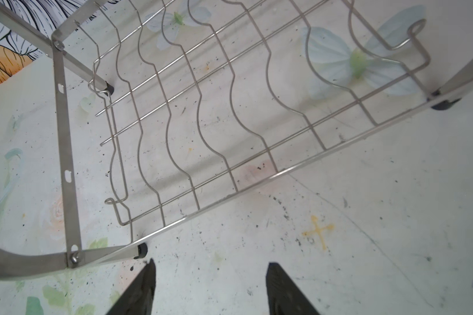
Q1. fingertips to the steel dish rack at column 275, row 148, forward component along the tool axis only in inches? Round it.
A1. 5 in

Q2. how far to strafe and how far to raise or lower to aim at the steel dish rack at column 275, row 148
In inches, please. Round it.
A2. right 3 in, then up 0 in

